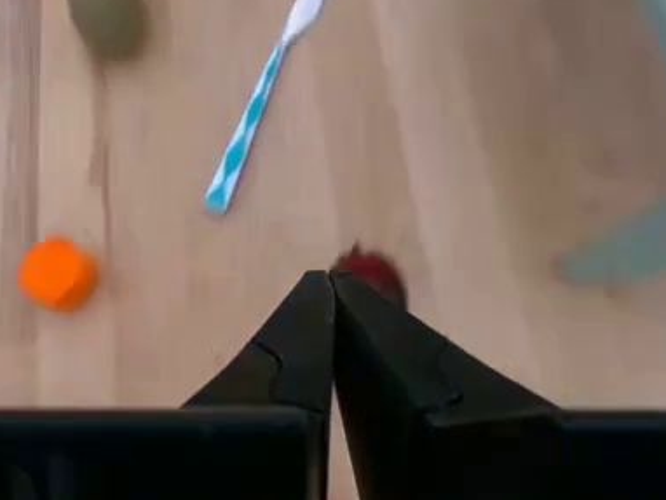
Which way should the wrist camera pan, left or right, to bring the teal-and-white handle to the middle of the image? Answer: left
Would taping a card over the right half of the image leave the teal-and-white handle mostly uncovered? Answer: yes
